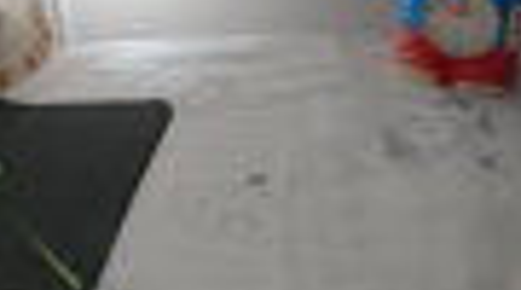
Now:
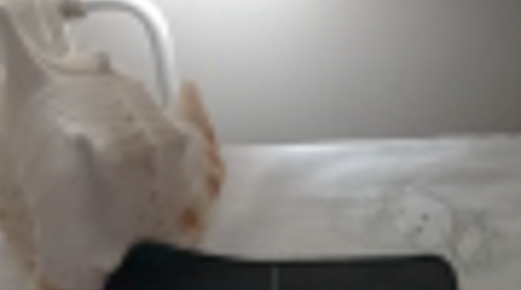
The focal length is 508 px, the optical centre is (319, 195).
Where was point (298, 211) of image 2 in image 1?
[78, 78]
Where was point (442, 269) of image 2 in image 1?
[162, 111]
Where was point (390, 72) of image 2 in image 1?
[260, 22]
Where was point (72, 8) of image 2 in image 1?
out of view
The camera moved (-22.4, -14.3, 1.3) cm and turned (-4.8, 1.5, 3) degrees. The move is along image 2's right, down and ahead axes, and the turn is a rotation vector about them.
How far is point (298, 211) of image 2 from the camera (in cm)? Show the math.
Same point in image 1: (78, 78)
Lens distortion: too large to triangulate
Estimated depth ≈ 39.7 cm
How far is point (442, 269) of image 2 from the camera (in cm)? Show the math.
Same point in image 1: (162, 111)
Lens distortion: too large to triangulate
Estimated depth ≈ 35.5 cm
